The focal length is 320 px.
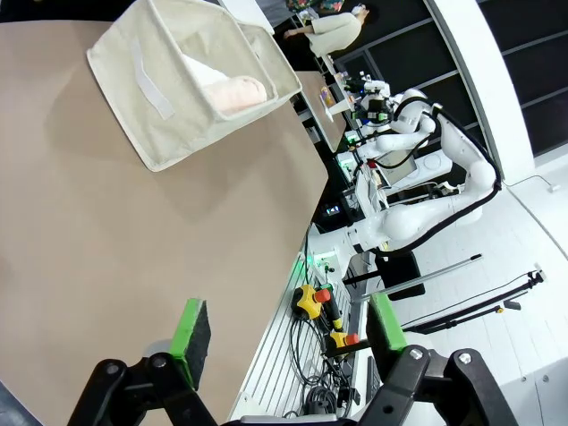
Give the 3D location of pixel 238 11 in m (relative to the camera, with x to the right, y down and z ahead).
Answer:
(-0.188, -0.832, 1.154)

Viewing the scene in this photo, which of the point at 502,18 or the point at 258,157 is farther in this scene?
the point at 502,18

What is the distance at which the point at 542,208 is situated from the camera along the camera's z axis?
2884 millimetres

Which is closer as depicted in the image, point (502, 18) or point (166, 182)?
point (166, 182)

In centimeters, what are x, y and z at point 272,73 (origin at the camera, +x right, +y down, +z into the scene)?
(-3.3, -39.2, 86.0)

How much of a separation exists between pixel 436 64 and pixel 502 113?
112.2 cm

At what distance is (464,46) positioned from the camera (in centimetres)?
339.2

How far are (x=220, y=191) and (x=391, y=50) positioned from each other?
4357 millimetres

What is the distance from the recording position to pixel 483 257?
2928 mm

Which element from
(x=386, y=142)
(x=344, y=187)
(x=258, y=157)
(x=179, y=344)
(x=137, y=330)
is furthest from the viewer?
(x=344, y=187)

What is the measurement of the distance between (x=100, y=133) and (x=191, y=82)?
0.446 feet

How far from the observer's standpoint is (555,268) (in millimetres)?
2171

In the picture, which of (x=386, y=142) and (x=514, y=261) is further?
(x=514, y=261)

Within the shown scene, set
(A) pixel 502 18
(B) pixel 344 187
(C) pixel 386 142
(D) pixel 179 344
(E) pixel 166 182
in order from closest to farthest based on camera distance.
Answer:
(D) pixel 179 344 → (E) pixel 166 182 → (C) pixel 386 142 → (B) pixel 344 187 → (A) pixel 502 18

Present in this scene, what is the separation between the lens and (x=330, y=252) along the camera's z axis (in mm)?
1124

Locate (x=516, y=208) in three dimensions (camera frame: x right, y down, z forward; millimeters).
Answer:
(2781, -59, 3195)

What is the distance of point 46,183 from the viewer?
0.895ft

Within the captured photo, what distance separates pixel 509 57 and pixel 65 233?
4827 mm

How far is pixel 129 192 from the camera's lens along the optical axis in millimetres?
374

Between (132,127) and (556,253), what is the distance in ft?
11.143

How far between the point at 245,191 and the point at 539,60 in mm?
4731

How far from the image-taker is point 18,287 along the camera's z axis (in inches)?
8.30

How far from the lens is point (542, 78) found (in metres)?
3.125
